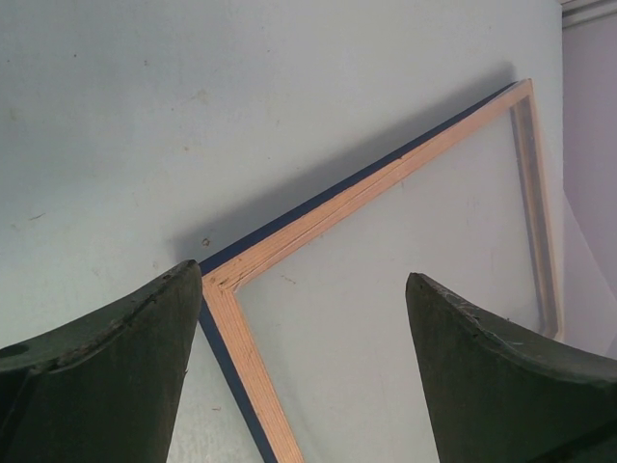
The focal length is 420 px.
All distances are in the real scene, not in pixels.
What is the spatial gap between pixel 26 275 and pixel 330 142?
175 mm

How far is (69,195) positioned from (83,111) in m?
0.034

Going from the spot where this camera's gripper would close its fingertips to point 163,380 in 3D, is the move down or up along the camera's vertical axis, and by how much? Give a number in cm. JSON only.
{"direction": "down", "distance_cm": 2.3}

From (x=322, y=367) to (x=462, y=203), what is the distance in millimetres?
212

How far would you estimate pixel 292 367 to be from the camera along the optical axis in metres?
0.246

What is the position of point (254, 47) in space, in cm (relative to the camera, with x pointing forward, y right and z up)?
(21.8, -2.8, 9.7)

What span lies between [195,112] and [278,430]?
0.167 m

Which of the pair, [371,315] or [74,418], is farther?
[371,315]

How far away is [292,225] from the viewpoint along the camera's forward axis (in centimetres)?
21.9

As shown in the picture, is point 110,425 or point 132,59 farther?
point 132,59

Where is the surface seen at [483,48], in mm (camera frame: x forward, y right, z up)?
(399, 169, 176)

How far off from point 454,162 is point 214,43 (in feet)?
0.810

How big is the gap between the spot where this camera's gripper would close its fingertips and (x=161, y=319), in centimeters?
5.3

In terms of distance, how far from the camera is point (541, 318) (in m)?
0.546

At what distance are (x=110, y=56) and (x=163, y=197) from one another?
0.201ft

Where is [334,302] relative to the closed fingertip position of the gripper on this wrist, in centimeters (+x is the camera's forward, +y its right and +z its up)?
(12.0, 1.9, -2.8)

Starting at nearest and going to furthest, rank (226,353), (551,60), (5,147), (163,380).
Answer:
1. (163,380)
2. (5,147)
3. (226,353)
4. (551,60)

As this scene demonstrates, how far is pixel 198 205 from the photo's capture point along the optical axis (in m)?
0.199

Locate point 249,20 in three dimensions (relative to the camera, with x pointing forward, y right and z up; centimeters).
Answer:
(21.5, -3.1, 10.9)

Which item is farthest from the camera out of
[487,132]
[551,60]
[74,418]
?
[551,60]

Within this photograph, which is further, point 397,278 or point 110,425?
point 397,278

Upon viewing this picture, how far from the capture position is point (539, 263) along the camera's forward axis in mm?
528

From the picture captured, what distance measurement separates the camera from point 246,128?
21.6 centimetres

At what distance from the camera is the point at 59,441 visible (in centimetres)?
6.7

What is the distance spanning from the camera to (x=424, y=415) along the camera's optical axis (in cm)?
35.3

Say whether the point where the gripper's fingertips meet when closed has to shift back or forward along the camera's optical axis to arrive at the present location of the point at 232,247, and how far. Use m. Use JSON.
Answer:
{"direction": "forward", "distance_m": 0.059}

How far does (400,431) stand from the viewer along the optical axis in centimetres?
32.9
